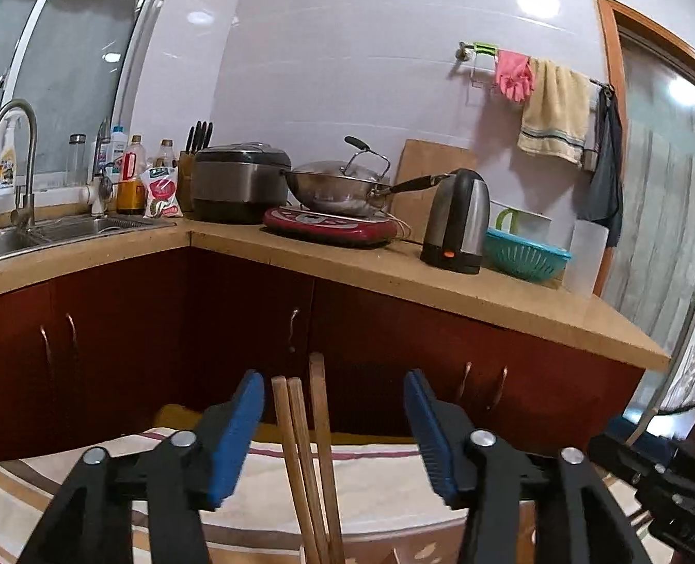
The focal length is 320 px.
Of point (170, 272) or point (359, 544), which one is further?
point (170, 272)

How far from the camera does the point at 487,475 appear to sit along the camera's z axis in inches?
2.33

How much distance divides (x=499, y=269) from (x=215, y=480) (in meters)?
0.91

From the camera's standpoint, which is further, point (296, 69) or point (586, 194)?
point (296, 69)

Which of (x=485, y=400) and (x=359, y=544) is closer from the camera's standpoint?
(x=359, y=544)

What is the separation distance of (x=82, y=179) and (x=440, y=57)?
138.7 centimetres

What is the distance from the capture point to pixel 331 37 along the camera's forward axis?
3.423ft

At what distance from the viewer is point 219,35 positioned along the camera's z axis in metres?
1.15

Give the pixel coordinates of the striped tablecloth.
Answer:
(18, 502)

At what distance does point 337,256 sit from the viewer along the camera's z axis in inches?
25.12

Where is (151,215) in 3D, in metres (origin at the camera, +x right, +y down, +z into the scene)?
(-0.597, -0.213, 0.830)

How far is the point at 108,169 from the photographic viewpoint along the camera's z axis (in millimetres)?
798

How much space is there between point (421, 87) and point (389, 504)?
1207mm

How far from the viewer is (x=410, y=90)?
1001mm

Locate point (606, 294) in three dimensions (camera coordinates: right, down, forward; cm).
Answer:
(122.0, 4.0, 113.0)

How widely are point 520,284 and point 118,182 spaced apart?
4.113 feet

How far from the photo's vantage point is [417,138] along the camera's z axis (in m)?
1.04

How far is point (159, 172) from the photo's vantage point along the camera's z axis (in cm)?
87.8
